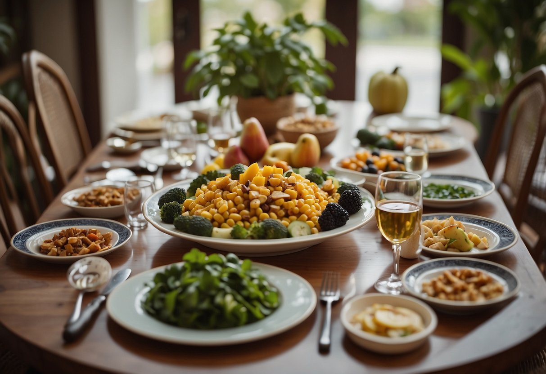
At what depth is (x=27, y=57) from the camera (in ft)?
7.79

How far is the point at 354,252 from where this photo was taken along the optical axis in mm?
1358

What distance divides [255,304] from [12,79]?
3.62 m

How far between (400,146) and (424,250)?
978mm

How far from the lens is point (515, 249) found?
134 cm

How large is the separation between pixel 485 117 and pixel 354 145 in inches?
93.0

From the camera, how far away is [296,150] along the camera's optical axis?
1998 millimetres

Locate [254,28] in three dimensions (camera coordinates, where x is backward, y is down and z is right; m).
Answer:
(-2.46, -0.68, -0.08)

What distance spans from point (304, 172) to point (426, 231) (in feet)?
1.37

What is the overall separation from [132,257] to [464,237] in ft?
2.49

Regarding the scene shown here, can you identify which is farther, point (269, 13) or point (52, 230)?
point (269, 13)

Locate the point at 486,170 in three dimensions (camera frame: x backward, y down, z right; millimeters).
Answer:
(-2541, -72, 938)

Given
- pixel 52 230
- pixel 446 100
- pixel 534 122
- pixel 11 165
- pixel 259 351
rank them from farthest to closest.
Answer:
pixel 446 100
pixel 11 165
pixel 534 122
pixel 52 230
pixel 259 351

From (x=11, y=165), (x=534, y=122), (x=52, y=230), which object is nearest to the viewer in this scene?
(x=52, y=230)

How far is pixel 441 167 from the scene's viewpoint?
2064 millimetres

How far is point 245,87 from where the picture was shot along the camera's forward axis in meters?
2.45

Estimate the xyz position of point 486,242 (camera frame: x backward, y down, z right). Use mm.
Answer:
(-1330, 129, 492)

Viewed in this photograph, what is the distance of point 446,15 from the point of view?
4508 millimetres

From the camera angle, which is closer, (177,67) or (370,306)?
(370,306)

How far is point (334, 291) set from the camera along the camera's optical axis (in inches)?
44.3

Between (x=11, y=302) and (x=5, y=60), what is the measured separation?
3.51m

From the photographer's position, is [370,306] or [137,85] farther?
[137,85]

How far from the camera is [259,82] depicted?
251cm
